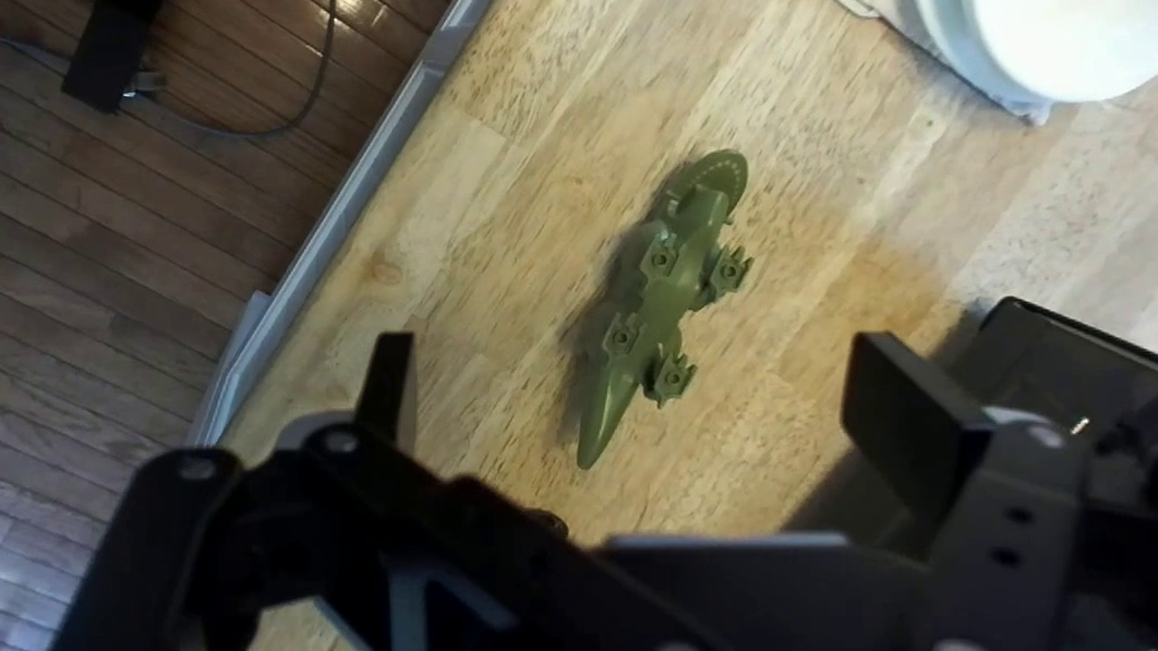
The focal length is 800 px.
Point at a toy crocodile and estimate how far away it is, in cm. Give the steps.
Position in the image: (658, 312)
Edge pixels: (577, 464), (739, 154)
Apparent size = √((739 − 577)² + (464 − 154)²) = 350 px
Physical size ≈ 16.7 cm
Distance from the camera = focal length × physical size / apparent size = 800 × 16.7 / 350 = 38.2 cm
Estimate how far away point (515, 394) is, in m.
0.43
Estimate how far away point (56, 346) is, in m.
1.31
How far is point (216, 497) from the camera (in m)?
0.10
